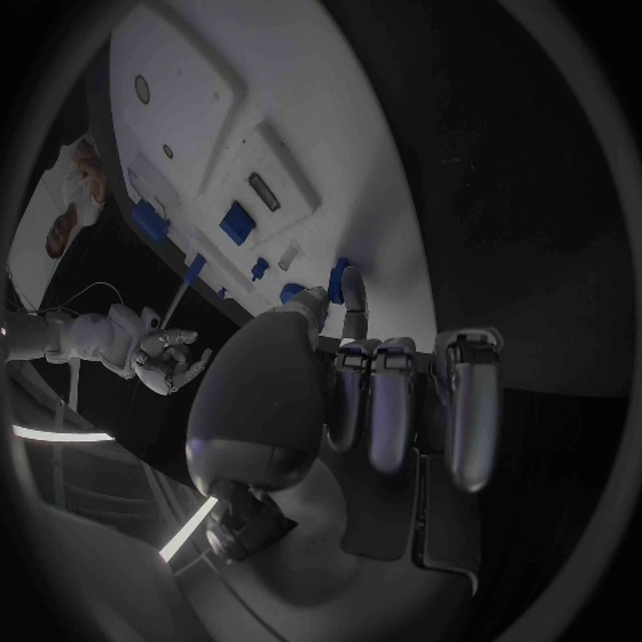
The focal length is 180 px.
<question>Work out how far the surface at (470, 248) is from the camera's viewpoint. Measure in m.</question>
<answer>0.081 m.</answer>
<question>Going by depth from the camera, is the surface at (376, 234) the nearer one relative to the surface at (179, 214)?</question>
<answer>Yes.</answer>
<question>Which has the larger distance to the camera, the surface at (381, 182) or the surface at (265, 238)?</question>
<answer>The surface at (265, 238).</answer>
<question>Could you estimate how far the surface at (272, 286) is from the camera (m)?</question>
<answer>0.229 m.</answer>
<question>Find the depth of the surface at (376, 284). Measure in m.</question>
<answer>0.136 m.</answer>
<question>Distance between the surface at (272, 286) and the surface at (381, 182) please
Measure in m.</question>
<answer>0.182 m.</answer>
